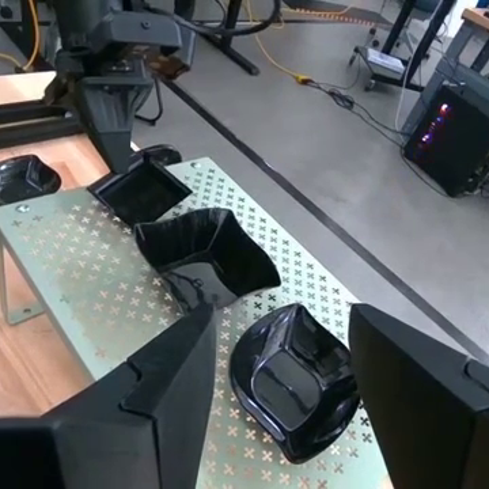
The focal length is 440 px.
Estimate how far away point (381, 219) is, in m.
2.342
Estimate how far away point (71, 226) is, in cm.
34.7
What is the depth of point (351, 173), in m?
2.605
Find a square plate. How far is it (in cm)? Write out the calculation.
Location: (141, 192)
Edge pixels: (111, 211), (167, 170)
Size in the image = √((167 − 111)² + (211 − 170)²) = 69 px
True size ≈ 6.1 cm
Distance from the camera = focal length × true size / size in the image = 440 × 6.1 / 69 = 38.9 cm
